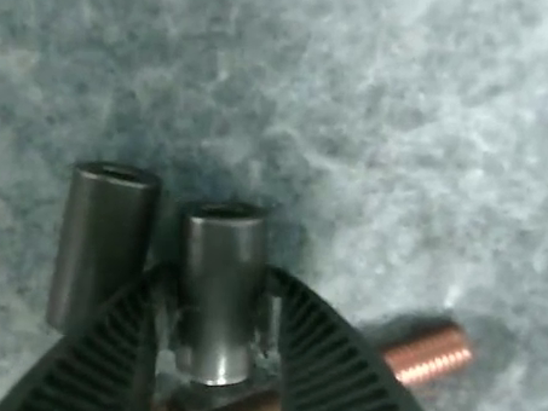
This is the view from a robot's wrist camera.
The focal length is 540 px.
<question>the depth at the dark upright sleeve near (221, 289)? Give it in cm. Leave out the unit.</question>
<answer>10.7</answer>
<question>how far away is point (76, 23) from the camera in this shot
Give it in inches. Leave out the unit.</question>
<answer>4.4</answer>
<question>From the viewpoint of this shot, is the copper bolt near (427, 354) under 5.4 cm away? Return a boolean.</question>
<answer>false</answer>
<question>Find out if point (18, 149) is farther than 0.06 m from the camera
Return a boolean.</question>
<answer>true</answer>
